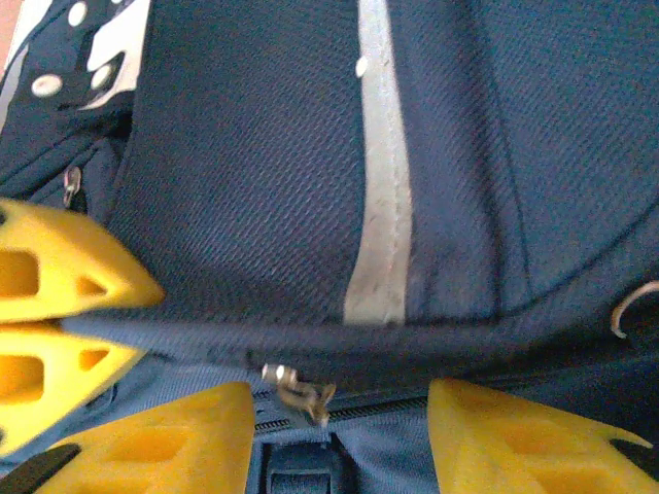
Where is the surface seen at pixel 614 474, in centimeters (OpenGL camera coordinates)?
(3.8, -3.0, -5.4)

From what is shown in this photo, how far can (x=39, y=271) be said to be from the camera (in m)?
0.09

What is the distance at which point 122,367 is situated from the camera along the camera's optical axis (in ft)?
0.31

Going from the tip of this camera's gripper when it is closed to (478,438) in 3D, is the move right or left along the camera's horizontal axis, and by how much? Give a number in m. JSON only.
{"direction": "right", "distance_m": 0.021}

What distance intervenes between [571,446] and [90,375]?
96 millimetres

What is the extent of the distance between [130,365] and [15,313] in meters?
0.03

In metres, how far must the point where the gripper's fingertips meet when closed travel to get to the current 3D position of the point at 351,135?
0.06

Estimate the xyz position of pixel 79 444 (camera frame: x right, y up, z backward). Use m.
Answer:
(-0.040, -0.031, -0.065)

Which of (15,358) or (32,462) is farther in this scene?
(15,358)

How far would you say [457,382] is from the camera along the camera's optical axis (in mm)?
84

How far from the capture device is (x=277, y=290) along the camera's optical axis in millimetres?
94

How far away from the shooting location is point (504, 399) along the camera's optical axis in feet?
0.25

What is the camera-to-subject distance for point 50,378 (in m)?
0.09

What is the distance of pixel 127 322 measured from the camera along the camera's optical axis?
8.9 cm

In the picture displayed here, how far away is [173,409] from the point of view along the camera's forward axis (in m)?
0.08

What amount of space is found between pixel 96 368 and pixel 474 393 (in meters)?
0.08

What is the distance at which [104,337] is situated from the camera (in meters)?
0.09

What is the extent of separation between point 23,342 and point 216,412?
47 mm

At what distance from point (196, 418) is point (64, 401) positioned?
0.126ft

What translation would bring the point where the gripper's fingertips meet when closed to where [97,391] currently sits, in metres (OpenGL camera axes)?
(-0.057, 0.001, -0.003)

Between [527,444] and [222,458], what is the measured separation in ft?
0.17

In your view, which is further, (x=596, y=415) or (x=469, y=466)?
(x=596, y=415)

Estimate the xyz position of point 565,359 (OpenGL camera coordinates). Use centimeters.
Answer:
(5.0, -2.3, -8.5)

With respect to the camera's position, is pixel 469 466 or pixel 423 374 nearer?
pixel 469 466
